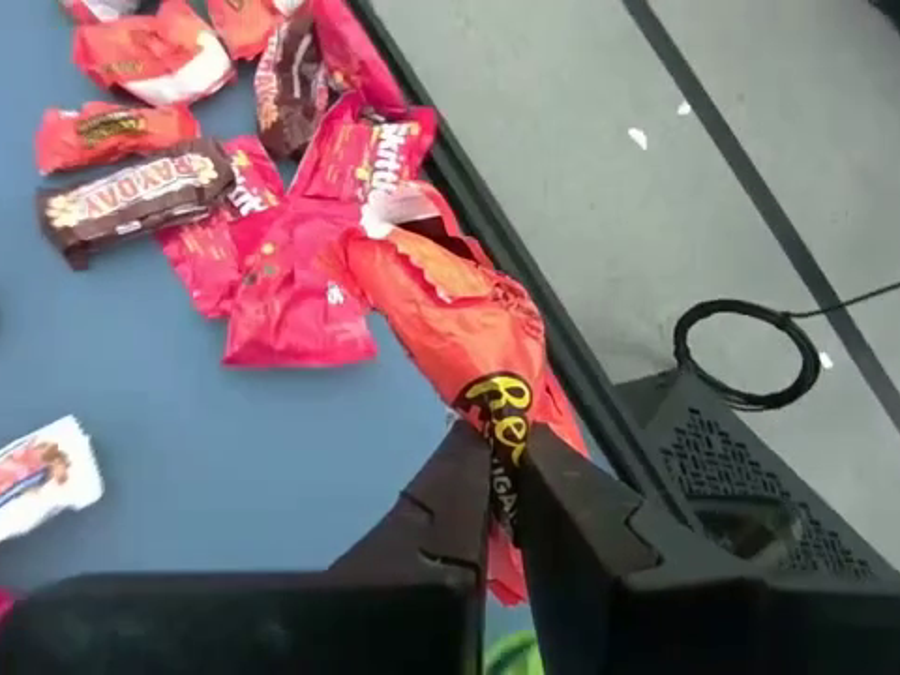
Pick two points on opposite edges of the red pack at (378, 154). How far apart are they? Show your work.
Real size ≈ 5.9 cm
Opposite edges: (314, 141), (421, 164)
Apparent size = √((421 - 314)² + (164 - 141)²) = 109 px
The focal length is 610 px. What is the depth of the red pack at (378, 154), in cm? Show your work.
Depth = focal length · real size / apparent size = 610 · 5.9 / 109 = 33.0 cm
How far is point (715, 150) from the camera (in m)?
1.525
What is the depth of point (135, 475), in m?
0.286
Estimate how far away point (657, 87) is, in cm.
151.3
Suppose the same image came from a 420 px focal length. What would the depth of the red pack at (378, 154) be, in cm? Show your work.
Depth = focal length · real size / apparent size = 420 · 5.9 / 109 = 22.7 cm
